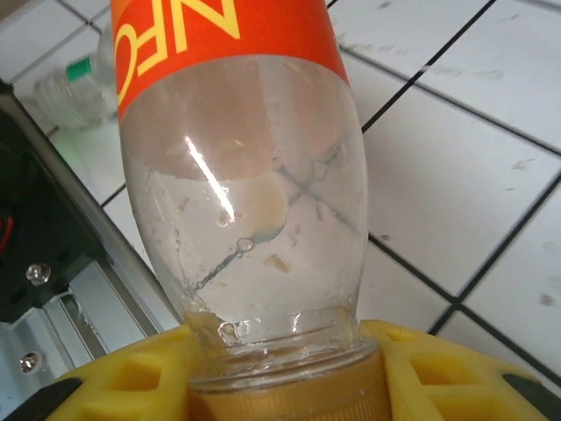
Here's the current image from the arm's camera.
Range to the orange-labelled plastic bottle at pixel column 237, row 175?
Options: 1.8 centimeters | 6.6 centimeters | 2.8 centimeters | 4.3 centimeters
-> 6.6 centimeters
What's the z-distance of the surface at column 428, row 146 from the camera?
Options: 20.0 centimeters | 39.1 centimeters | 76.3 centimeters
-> 20.0 centimeters
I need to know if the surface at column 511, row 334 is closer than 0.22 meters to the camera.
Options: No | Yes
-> Yes
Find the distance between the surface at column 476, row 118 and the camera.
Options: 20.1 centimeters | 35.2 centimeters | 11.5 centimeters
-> 20.1 centimeters
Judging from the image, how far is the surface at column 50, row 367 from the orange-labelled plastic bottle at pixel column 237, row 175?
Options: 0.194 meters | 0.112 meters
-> 0.194 meters
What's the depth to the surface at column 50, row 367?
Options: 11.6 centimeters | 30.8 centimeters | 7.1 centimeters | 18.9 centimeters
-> 18.9 centimeters
